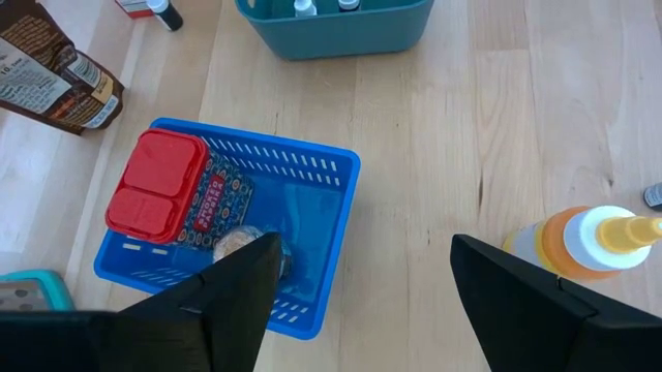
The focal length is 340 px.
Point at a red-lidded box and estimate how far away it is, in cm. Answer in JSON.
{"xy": [150, 202], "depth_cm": 18.9}
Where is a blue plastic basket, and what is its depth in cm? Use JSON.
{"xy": [302, 174], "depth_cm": 25.0}
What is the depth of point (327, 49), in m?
0.28
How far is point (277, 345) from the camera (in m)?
0.24
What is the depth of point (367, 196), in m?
0.26
